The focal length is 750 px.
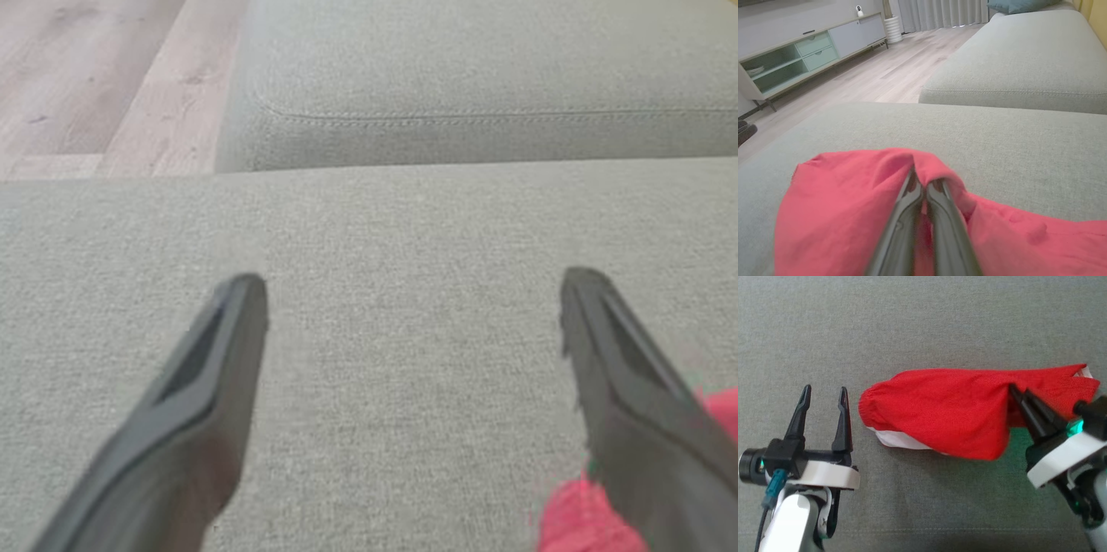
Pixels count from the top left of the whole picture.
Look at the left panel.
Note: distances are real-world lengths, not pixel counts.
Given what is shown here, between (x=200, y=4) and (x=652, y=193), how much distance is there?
1840 millimetres

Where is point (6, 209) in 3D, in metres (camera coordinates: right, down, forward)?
(-0.185, -0.035, 0.388)

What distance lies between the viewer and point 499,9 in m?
0.68

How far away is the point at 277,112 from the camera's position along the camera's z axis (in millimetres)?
585

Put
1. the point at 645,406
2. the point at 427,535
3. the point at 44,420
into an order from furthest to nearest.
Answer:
the point at 44,420 → the point at 427,535 → the point at 645,406

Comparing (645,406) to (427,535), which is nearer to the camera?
(645,406)

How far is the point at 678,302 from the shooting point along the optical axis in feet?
0.96

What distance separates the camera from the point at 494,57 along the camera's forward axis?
61.2cm

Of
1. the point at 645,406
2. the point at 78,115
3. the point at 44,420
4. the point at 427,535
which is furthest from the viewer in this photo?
the point at 78,115

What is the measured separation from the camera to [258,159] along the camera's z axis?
0.59m

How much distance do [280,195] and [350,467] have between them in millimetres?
190

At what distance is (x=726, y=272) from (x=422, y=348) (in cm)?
14.0

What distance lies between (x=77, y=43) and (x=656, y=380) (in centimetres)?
183.0

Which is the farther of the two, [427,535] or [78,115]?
[78,115]

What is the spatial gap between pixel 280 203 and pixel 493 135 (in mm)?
248

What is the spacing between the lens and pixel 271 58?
648 mm

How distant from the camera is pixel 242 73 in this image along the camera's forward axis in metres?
0.68

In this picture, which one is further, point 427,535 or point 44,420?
point 44,420

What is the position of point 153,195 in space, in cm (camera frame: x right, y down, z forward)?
(-11.2, -4.3, 39.5)

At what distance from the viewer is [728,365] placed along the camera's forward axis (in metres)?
0.26

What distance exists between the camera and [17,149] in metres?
1.26

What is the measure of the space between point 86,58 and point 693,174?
1.51m

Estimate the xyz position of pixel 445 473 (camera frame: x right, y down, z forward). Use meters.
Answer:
(0.023, 0.060, 0.230)
